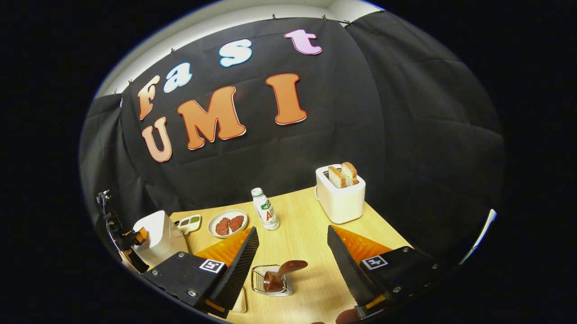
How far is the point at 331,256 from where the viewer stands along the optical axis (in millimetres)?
323

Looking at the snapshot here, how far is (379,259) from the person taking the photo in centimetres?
6.0

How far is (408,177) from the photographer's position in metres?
0.595

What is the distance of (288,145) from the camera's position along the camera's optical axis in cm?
74.2

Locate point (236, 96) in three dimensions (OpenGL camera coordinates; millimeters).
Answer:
(-272, 396, -617)

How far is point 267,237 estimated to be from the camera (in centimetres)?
46.2

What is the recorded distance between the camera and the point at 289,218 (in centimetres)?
55.4

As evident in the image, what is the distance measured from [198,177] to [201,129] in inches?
13.02

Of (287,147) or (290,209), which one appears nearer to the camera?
(290,209)

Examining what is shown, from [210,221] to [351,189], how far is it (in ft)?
2.092

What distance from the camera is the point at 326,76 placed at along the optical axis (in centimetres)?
61.8

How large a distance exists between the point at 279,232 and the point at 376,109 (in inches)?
35.51

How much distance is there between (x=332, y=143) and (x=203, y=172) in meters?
0.769

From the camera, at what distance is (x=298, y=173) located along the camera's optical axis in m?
0.807

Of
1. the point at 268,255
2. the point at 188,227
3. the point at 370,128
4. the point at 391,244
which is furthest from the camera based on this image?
the point at 370,128

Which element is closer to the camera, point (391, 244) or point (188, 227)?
point (391, 244)

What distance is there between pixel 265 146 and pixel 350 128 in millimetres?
480

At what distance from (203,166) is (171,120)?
0.390 m

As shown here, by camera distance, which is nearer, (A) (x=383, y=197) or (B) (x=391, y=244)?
(B) (x=391, y=244)

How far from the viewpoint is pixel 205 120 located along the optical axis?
0.634 m

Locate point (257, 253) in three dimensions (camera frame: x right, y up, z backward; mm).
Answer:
(-110, -335, -387)

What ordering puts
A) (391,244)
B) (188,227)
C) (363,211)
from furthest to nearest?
1. (188,227)
2. (363,211)
3. (391,244)

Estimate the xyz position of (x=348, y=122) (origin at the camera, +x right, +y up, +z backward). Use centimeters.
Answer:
(32.4, 26.9, -72.2)
